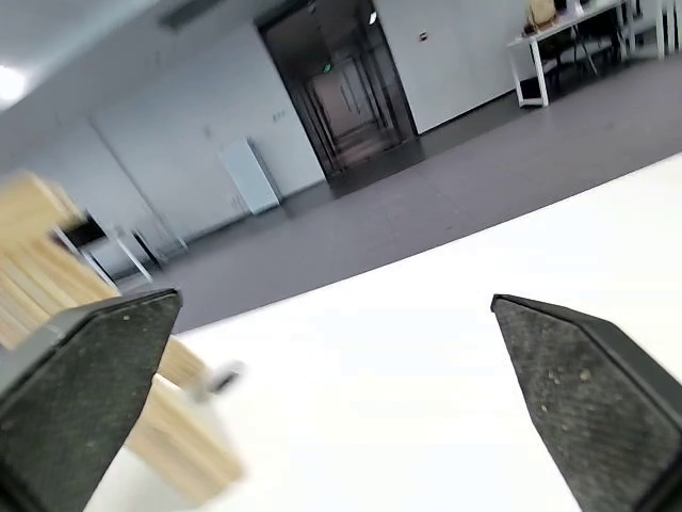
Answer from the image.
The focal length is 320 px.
i need the depth for pixel (x=573, y=374)
a. 3.3 centimetres
b. 1.7 centimetres
c. 6.6 centimetres
c. 6.6 centimetres
Quick one: depth of pixel (x=572, y=437)?
a. 11.1 centimetres
b. 6.6 centimetres
c. 18.6 centimetres
b. 6.6 centimetres
How far from pixel (x=398, y=265) is pixel (x=573, y=374)?
a. 61.7 centimetres
b. 35.3 centimetres
b. 35.3 centimetres
At what distance from the camera does pixel (x=398, y=265) appear?
a. 8.6 centimetres
b. 41.6 centimetres
c. 18.9 centimetres
b. 41.6 centimetres
